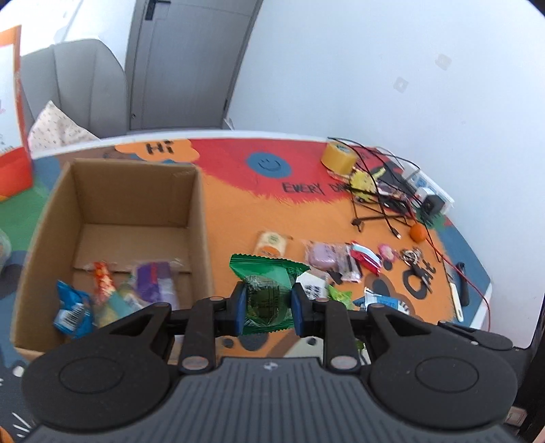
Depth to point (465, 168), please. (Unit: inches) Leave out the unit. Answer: 23.8
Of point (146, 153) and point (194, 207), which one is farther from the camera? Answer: point (146, 153)
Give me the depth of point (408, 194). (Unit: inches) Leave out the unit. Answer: 22.3
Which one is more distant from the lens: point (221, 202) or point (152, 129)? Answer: point (152, 129)
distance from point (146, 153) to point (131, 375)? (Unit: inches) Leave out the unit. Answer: 17.5
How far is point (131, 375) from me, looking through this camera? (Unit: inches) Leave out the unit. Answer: 1.9
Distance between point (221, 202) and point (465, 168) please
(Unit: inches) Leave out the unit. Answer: 29.1
